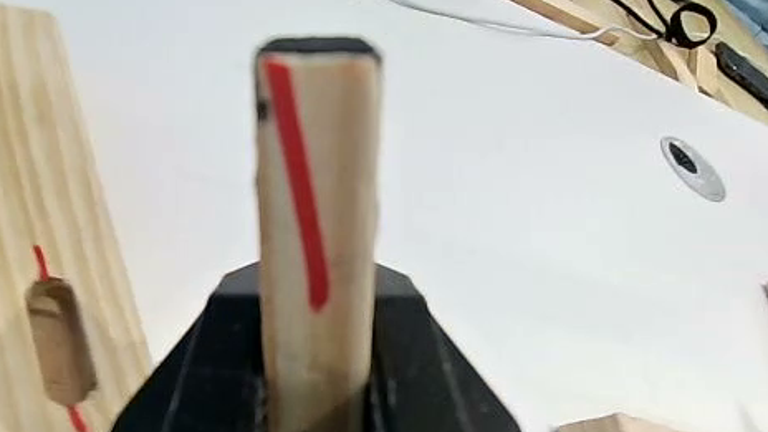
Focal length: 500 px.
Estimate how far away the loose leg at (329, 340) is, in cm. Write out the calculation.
True size ≈ 1.3 cm
Edge pixels: (263, 340), (369, 340)
Size in pixels = 369 − 263 = 106 px
Distance from the camera = focal length × true size / size in pixels = 500 × 1.3 / 106 = 6.1 cm
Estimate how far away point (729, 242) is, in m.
0.33
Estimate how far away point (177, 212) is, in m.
0.18
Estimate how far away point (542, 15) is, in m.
0.44
